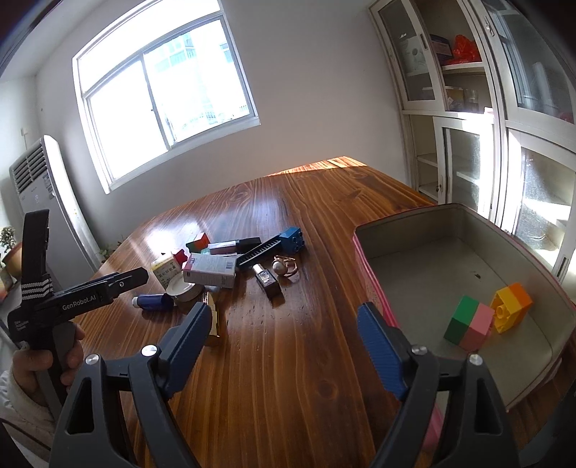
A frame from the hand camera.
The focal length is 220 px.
shallower of the spot at pixel (373, 176) and the spot at pixel (321, 311):
spot at pixel (321, 311)
the spot at pixel (321, 221) depth (centimetres):
41
the spot at pixel (395, 161) camera depth (centimetres):
137
farther one between the spot at pixel (292, 190) and the spot at pixel (184, 171):
spot at pixel (184, 171)
distance from camera to the spot at pixel (335, 183) (centimetres):
58
the spot at pixel (395, 161)–the spot at pixel (335, 183) distance (centimetres):
111
the spot at pixel (184, 171) to the spot at pixel (321, 311) dist (centimetres):
144
